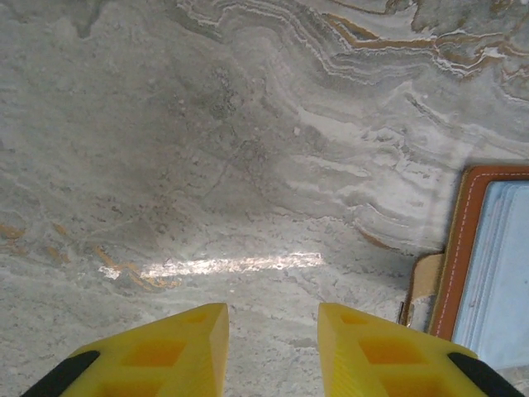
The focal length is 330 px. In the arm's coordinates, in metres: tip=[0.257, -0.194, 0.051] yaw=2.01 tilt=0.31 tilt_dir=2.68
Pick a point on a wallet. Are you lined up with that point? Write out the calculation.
Wallet: pixel (478, 289)
Where the gripper would land: (249, 263)
Error right in the image ≈ 0.104 m
Error up in the image ≈ -0.021 m
Image right, in the arm's axes = (cos(yaw), sin(yaw)) = (cos(2.01), sin(2.01)) = (-0.425, 0.905)
Image up, in the arm's axes = (-sin(yaw), cos(yaw)) = (-0.905, -0.425)
Move = error right × image right + error up × image up = 0.104 × (-0.425, 0.905) + (-0.021) × (-0.905, -0.425) = (-0.025, 0.103) m
Goal = tip + move = (0.257, -0.194) + (-0.025, 0.103) = (0.232, -0.091) m
Distance to move = √((-0.025)² + 0.103²) = 0.106 m
Lined up (within 0.02 m)? 0.106 ≥ 0.02, so no
